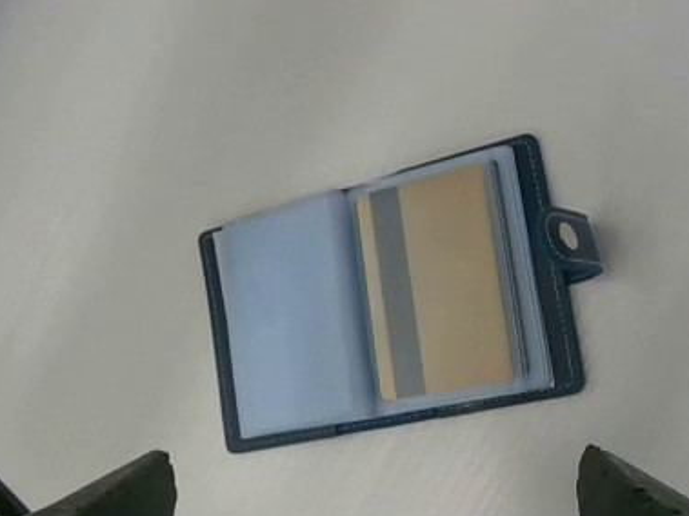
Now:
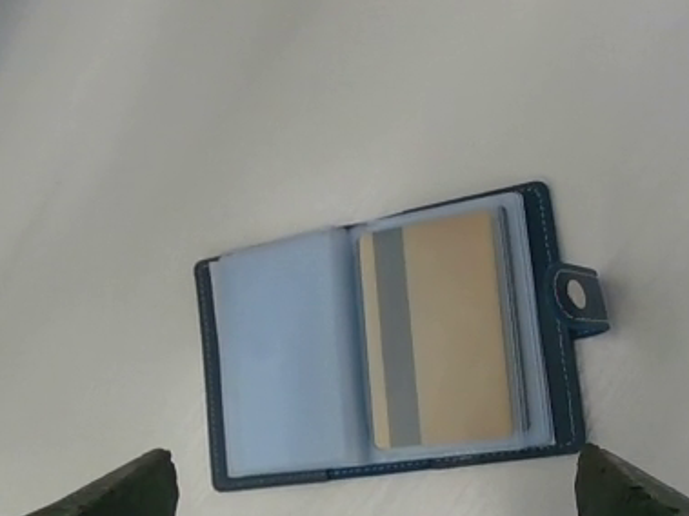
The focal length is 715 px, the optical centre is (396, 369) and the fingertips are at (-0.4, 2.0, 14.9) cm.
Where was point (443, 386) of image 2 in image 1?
[444, 336]
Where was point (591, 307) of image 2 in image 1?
[583, 249]
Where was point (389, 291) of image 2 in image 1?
[389, 249]
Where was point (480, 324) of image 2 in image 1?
[477, 275]
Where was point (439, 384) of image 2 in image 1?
[440, 335]
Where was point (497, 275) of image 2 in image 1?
[491, 228]
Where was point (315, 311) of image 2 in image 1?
[318, 273]
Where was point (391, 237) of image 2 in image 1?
[388, 197]
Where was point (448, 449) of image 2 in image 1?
[451, 397]
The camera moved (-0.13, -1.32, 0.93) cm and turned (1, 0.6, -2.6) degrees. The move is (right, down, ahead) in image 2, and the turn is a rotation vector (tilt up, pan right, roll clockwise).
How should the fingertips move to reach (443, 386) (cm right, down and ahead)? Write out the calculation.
In image 1: (444, 336)
Lens distortion: small
With the camera's turn undone = (444, 336) rotated by (-1, -0.6, 2.6) degrees = (438, 351)
Disparity in y = 351 - 386 = -35 px
Pixels from centre = 351 - 369 = -18 px
Depth = (focal length * move down - pixels from centre * move ahead) / disparity = (715 * (-1.32) - (-18) * 0.93) / (-35) = (-943.8 - (-16.74)) / (-35) = -927.06 / (-35) = 26.5 cm
Right of the camera = (x - centre x) * depth / focal length = (443 - 396) * 26.5 / 715 = 1.7 cm
Down from the camera = (y - centre y) * depth / focal length = (386 - 369) * 26.5 / 715 = 0.6 cm
Offset = (right, down, depth) - fingertips = (1.7, 0.6, 26.5) - (-0.4, 2.0, 14.9) = (2.1, -1.4, 11.6) cm
Would the fingertips close on that exact spot? no
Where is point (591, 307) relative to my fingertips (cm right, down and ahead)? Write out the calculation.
In image 1: (583, 249)
Lens distortion: small
With the camera's turn undone = (583, 249) rotated by (-1, -0.6, 2.6) degrees = (579, 270)
Disparity in y = 270 - 307 = -37 px
Pixels from centre = 270 - 369 = -99 px
Depth = (focal length * move down - pixels from centre * move ahead) / disparity = (715 * (-1.32) - (-99) * 0.93) / (-37) = (-943.8 - (-92.07)) / (-37) = -851.73 / (-37) = 23.0 cm
Right of the camera = (x - centre x) * depth / focal length = (591 - 396) * 23.0 / 715 = 6.3 cm
Down from the camera = (y - centre y) * depth / focal length = (307 - 369) * 23.0 / 715 = -2.0 cm
Offset = (right, down, depth) - fingertips = (6.3, -2.0, 23.0) - (-0.4, 2.0, 14.9) = (6.7, -4.0, 8.1) cm
Would the fingertips close on that exact spot? no
